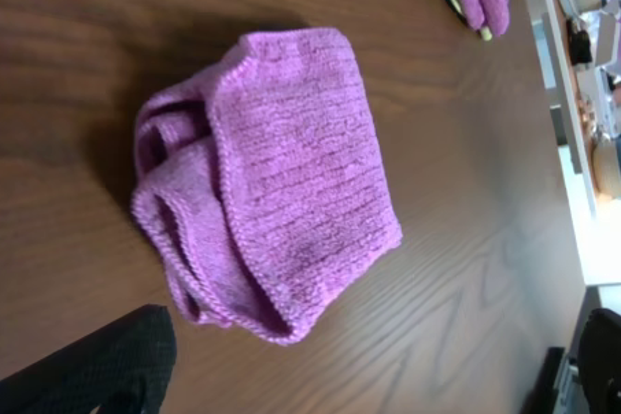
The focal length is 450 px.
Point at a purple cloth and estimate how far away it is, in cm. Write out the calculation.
Pixel: (263, 207)
Edge pixels: (224, 58), (297, 340)
Span in the image = √((297 − 224)² + (340 − 58)²) = 291 px
True span ≈ 11.3 cm
Distance = focal length × true span / span in the image = 450 × 11.3 / 291 = 17.5 cm
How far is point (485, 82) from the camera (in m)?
0.590
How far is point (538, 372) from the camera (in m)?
0.596
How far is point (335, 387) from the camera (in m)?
0.263
